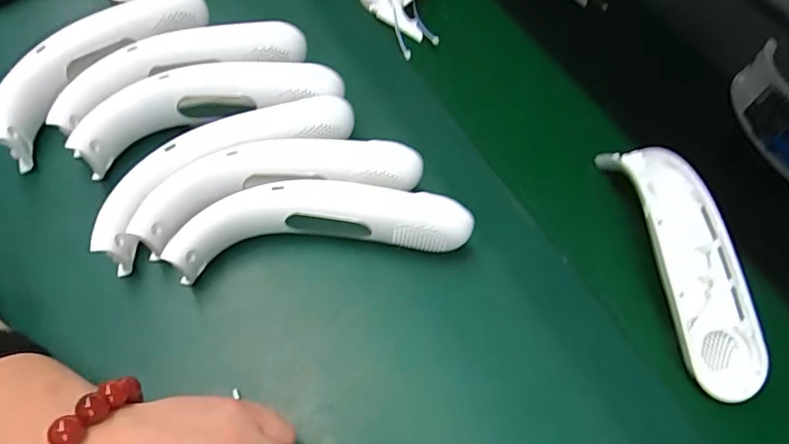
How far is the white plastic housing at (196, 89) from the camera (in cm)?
39.5
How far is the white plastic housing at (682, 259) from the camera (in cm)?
36.6
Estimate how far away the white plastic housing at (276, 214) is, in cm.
35.0
